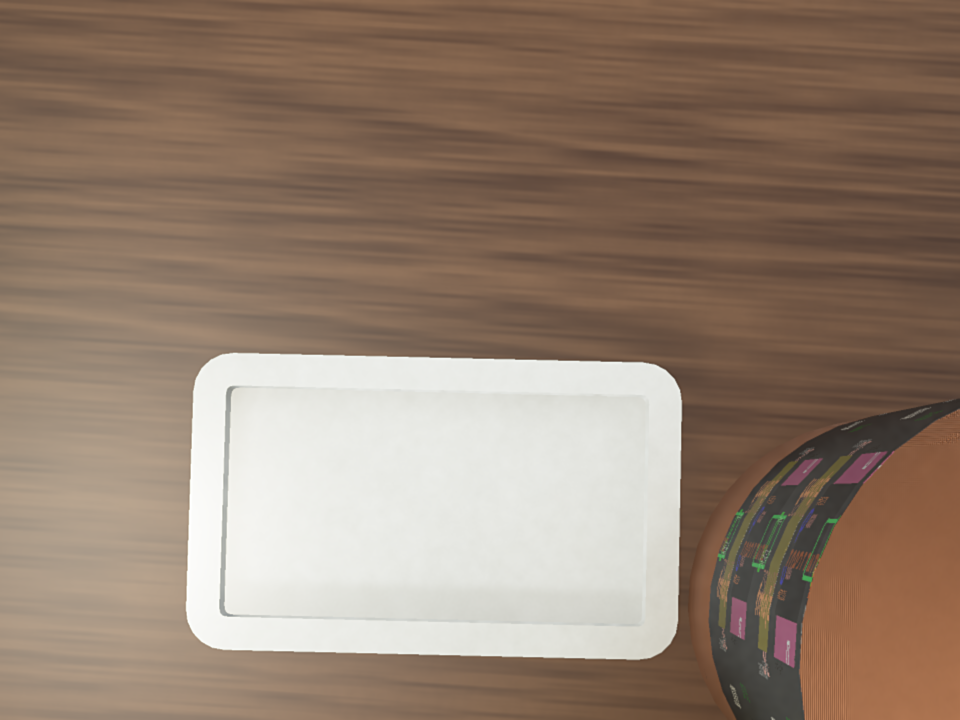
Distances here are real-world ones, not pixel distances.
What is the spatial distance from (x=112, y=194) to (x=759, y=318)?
13.7cm

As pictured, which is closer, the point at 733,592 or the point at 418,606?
the point at 733,592

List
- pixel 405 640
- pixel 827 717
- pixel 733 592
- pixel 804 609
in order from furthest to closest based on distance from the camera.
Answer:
pixel 405 640 → pixel 733 592 → pixel 804 609 → pixel 827 717

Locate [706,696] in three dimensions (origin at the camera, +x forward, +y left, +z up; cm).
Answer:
(41.9, -4.6, -6.9)

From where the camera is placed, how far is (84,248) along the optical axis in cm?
42.5

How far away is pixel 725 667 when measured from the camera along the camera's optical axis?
0.360 metres

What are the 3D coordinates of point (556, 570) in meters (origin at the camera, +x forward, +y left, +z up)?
(0.418, -0.016, -0.043)

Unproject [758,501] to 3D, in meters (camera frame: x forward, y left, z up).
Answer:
(0.362, -0.049, -0.025)

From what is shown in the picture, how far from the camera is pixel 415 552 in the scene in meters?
0.418

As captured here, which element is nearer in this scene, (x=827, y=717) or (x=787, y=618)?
(x=827, y=717)

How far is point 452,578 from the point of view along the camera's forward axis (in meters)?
0.418

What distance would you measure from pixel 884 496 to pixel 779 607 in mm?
46

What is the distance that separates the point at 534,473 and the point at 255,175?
0.085 metres

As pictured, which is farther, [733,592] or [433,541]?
[433,541]

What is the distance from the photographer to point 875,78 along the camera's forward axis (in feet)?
1.402

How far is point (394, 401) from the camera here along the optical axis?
0.420 meters

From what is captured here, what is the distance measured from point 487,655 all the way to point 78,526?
0.291 ft

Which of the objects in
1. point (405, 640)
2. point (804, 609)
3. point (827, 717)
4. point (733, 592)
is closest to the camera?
point (827, 717)

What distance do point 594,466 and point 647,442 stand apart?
13 millimetres

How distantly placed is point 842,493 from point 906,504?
46 mm

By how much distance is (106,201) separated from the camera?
426 millimetres

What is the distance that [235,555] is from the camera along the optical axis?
1.372 feet

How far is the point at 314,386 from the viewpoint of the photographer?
41.1 cm
